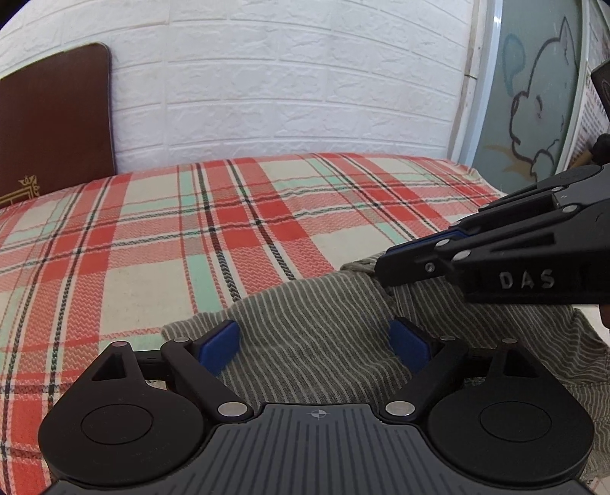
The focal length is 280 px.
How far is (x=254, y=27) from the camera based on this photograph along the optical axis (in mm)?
361

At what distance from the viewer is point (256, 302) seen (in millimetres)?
158

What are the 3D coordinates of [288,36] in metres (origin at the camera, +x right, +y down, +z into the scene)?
(-0.050, -0.392, 0.394)

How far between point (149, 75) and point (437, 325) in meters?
0.52

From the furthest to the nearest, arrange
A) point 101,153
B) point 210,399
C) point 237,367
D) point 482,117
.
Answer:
1. point 482,117
2. point 101,153
3. point 237,367
4. point 210,399

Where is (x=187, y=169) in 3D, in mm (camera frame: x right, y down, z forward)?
(-199, -135, 394)

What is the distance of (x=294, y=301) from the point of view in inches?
6.28

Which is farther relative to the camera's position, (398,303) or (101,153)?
(101,153)

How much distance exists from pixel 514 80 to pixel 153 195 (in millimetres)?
1019

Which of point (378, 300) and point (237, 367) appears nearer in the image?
point (237, 367)

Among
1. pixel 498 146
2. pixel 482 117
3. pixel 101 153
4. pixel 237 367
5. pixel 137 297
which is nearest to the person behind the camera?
pixel 237 367

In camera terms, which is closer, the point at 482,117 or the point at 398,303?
the point at 398,303

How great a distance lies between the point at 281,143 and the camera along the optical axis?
516 mm

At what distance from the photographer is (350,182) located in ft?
1.31

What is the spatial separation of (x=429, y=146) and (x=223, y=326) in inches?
28.04

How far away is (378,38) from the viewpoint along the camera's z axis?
0.45m

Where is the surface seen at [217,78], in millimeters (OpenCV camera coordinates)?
(-168, -303, 395)

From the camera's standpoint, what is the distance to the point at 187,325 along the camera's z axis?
0.15 m

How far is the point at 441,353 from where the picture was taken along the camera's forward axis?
0.280ft

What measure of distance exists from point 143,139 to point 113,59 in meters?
0.16

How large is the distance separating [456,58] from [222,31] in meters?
0.57

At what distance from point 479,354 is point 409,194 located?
0.35m

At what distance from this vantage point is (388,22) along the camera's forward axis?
431mm
